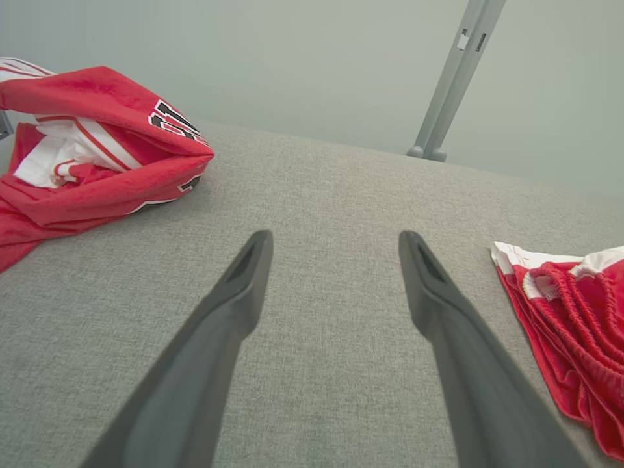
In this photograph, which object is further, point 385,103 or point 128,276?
point 385,103

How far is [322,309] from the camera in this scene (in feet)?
0.70

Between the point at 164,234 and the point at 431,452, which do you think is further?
the point at 164,234

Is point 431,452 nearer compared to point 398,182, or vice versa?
point 431,452

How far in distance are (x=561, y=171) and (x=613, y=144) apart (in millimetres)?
125

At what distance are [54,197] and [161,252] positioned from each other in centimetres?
7.3

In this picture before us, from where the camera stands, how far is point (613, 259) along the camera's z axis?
0.23m

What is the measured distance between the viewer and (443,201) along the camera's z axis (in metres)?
0.33

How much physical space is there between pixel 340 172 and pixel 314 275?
0.15m

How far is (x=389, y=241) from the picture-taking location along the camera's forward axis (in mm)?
267

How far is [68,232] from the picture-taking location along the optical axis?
0.22 metres

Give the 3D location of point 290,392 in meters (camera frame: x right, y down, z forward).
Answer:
(-0.011, 0.086, 0.175)

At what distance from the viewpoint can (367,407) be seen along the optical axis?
174mm

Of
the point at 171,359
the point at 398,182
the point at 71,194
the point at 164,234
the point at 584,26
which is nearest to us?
the point at 171,359

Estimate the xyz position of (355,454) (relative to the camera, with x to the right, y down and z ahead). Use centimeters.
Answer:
(2.2, 11.1, 15.9)

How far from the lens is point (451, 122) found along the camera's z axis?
67.4 centimetres

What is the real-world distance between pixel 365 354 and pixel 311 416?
0.05 m

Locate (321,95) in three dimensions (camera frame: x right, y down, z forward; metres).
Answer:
(0.020, -0.282, 0.635)

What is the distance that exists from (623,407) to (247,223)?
268 millimetres

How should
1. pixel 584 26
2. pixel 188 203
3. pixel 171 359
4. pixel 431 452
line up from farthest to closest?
pixel 584 26, pixel 188 203, pixel 431 452, pixel 171 359

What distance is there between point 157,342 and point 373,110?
2.002 ft

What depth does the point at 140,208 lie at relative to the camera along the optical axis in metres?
0.25

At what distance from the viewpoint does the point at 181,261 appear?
224 millimetres
